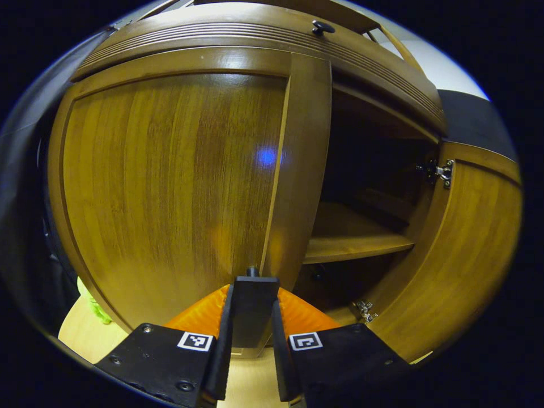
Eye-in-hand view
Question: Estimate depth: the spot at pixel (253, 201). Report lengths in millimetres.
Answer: About 130 millimetres from the camera.

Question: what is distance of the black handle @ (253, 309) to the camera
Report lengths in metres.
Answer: That's 0.116 metres.

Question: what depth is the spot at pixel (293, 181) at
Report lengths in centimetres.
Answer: It's roughly 12.5 centimetres from the lens.

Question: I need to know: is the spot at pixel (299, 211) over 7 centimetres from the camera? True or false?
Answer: true

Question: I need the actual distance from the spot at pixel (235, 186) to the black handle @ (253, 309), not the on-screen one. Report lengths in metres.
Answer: approx 0.106 metres

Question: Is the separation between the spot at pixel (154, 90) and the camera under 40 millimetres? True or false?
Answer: false

